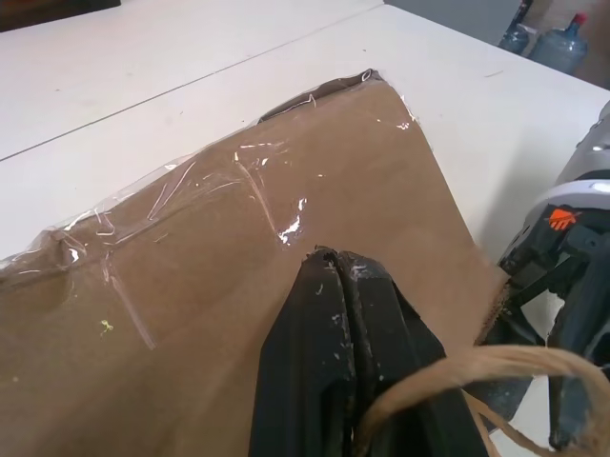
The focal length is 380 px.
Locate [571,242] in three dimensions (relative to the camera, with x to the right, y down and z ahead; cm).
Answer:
(10.0, 0.4, 14.0)

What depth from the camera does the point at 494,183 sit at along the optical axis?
285 mm

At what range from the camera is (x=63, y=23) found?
1.108 ft

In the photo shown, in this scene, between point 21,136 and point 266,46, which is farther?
point 266,46

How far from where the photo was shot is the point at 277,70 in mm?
347

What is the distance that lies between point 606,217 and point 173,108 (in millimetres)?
273

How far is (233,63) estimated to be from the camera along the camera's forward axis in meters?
0.34

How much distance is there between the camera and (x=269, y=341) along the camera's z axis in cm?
6.7

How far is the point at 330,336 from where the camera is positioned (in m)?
0.06

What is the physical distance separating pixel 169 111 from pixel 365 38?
264 mm

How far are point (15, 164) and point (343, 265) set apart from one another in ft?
0.77

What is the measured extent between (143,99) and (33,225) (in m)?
0.15

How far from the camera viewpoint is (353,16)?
469 mm

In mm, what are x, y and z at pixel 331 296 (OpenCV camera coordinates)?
(5, 12, 71)

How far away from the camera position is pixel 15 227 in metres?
0.17

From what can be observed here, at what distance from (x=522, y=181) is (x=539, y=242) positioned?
172 mm

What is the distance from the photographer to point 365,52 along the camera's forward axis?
405 millimetres

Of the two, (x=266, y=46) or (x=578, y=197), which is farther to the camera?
(x=266, y=46)

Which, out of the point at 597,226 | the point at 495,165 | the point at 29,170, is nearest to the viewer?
the point at 597,226

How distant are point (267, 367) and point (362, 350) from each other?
0.052 feet

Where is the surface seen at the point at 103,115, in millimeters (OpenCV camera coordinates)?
(-144, -83, 266)

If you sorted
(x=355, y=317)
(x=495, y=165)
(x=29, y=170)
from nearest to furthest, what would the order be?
(x=355, y=317), (x=29, y=170), (x=495, y=165)

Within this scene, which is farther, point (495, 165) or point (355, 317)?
point (495, 165)
